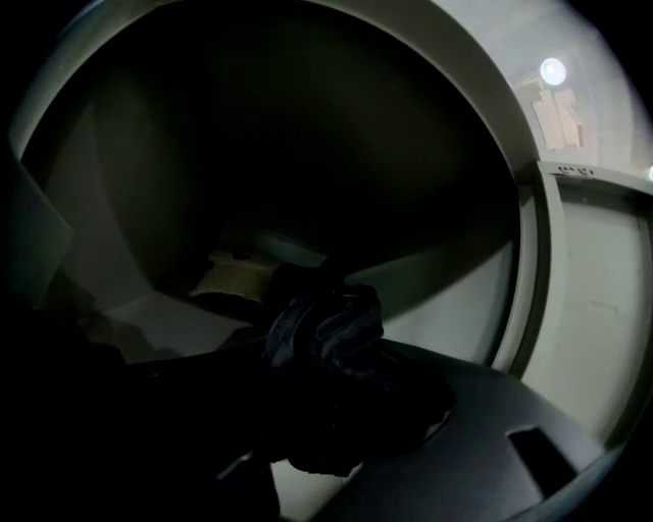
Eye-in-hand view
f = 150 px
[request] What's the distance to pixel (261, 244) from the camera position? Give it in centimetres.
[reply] Around 33.7 centimetres.
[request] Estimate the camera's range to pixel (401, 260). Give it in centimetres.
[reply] 21.3 centimetres.
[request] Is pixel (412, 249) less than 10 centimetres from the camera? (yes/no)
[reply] No.
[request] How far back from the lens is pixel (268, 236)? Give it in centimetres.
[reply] About 34.1 centimetres from the camera.
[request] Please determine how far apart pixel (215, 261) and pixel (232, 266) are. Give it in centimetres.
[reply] Around 4.7 centimetres, point to point.
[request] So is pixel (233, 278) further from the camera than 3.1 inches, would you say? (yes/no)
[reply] Yes.
